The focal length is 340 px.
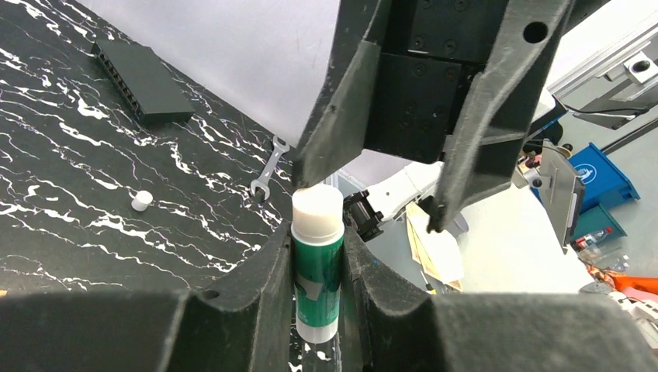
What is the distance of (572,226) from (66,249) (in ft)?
3.01

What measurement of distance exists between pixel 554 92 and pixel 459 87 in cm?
75.8

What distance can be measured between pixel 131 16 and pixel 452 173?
764 millimetres

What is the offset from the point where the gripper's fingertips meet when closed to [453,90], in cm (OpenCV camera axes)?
(6.4, -6.4, 0.7)

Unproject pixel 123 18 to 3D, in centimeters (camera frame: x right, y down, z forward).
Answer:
(-38.6, -33.1, 64.3)

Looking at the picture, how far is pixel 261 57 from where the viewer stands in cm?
70.9

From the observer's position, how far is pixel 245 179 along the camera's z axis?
638 mm

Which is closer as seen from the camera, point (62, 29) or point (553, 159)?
point (62, 29)

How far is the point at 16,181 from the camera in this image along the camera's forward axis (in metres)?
0.37

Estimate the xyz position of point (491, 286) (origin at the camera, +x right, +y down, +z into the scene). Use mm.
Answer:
(1195, 689, 2361)

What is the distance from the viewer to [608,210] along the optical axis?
2.23m

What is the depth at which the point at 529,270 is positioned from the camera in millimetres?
2250

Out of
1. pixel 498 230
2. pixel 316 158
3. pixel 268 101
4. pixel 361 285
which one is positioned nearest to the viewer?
pixel 361 285

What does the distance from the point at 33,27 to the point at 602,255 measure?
109.14 inches

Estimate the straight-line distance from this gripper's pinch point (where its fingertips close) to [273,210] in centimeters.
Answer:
50.0

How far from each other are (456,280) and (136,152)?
2.958ft

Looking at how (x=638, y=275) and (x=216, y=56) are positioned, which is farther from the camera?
(x=638, y=275)

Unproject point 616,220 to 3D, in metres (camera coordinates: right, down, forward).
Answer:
(1.935, 0.206, 2.184)

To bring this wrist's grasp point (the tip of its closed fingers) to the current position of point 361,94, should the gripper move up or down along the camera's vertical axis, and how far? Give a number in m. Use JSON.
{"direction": "up", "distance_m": 0.058}

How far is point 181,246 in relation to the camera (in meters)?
0.46

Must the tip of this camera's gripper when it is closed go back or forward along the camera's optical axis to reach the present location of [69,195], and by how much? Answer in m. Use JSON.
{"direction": "forward", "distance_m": 0.251}

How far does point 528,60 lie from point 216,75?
2.339 ft

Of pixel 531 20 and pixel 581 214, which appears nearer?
pixel 531 20

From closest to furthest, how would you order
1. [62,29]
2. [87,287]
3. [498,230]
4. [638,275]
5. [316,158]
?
[316,158]
[87,287]
[62,29]
[638,275]
[498,230]

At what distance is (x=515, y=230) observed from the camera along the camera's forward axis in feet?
8.01

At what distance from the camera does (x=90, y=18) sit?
1.970 feet

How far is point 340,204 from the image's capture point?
0.377 ft
